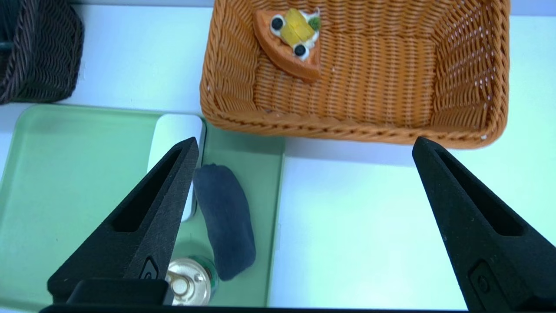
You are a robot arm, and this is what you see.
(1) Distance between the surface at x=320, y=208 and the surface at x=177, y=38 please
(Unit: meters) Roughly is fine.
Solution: 0.31
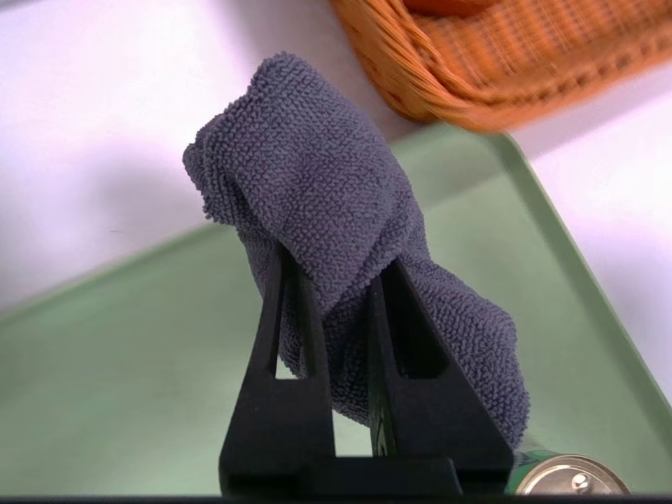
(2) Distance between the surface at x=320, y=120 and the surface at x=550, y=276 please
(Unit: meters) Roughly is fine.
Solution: 0.22
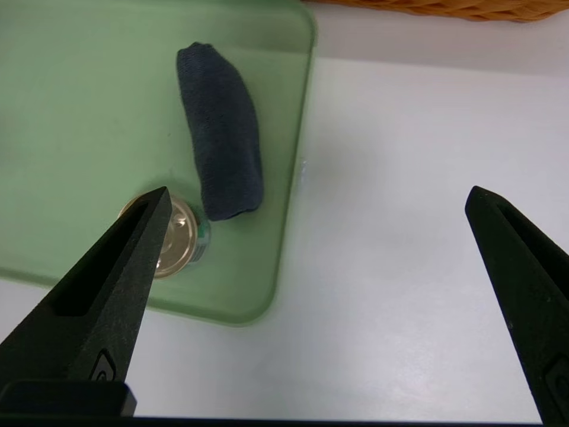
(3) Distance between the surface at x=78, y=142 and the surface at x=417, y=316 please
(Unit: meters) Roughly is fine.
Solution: 0.32
